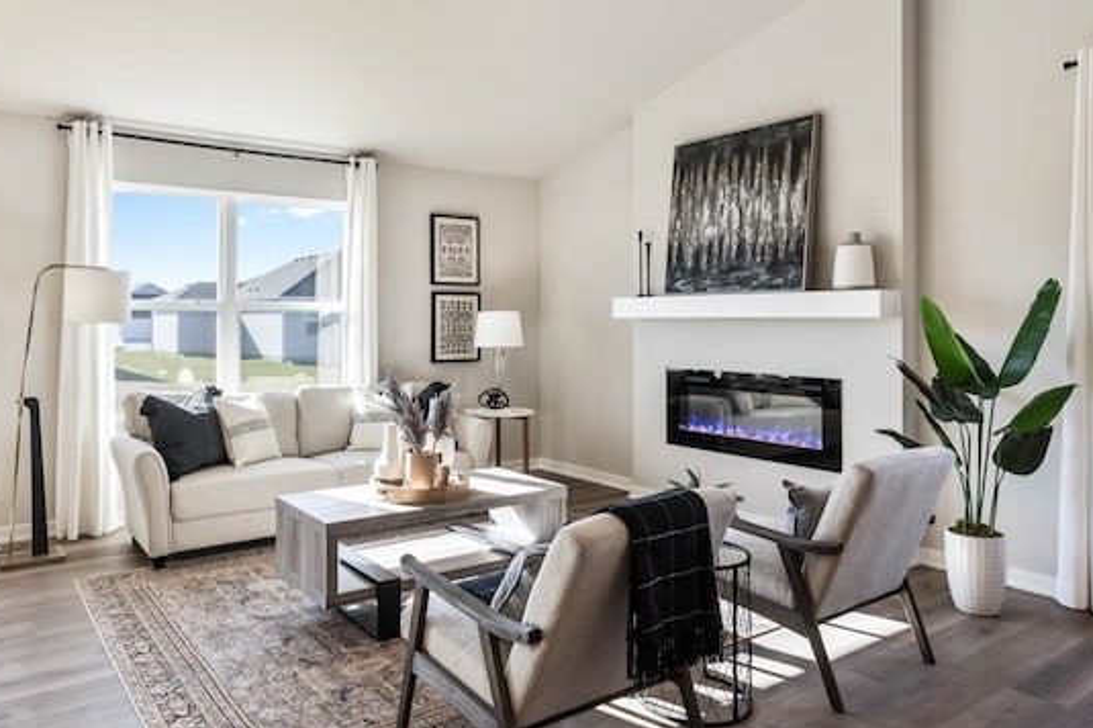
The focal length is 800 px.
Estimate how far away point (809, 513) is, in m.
2.811
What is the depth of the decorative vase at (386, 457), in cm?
373.4
